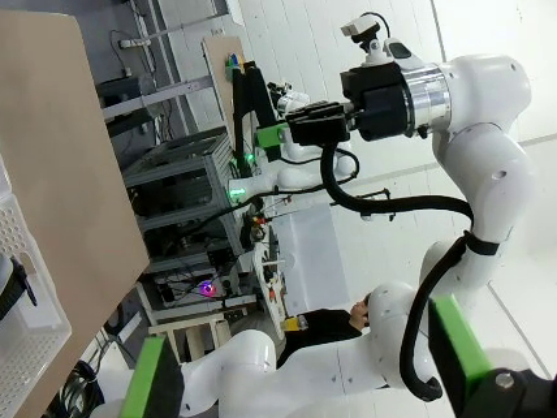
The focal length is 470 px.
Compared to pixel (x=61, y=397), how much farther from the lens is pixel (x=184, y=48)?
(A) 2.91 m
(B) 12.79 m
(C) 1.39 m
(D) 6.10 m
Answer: A
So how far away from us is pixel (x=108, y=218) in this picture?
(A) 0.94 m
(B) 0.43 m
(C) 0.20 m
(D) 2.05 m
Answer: A
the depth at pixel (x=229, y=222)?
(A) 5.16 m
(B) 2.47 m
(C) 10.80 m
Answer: B
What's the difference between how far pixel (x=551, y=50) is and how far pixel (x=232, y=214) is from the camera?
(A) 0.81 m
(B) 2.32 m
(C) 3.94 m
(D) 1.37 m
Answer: A
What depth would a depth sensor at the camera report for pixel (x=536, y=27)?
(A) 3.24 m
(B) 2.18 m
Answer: A
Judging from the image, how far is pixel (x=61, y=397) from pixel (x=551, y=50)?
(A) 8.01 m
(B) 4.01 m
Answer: B
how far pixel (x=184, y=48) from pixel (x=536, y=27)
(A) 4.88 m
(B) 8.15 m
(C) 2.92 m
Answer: C
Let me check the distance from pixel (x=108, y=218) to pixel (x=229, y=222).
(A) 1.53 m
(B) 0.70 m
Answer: A
